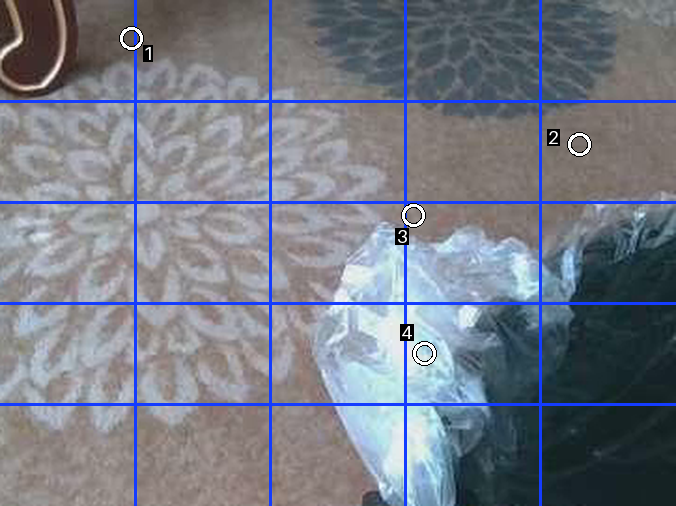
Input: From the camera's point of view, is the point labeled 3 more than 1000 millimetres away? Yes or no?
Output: no
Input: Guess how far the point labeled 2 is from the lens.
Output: approx. 787 millimetres
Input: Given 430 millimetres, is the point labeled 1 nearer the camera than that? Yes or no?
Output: no
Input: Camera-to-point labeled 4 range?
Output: approx. 180 millimetres
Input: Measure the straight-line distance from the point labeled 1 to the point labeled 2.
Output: approx. 507 millimetres
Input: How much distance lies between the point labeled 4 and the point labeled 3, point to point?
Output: approx. 529 millimetres
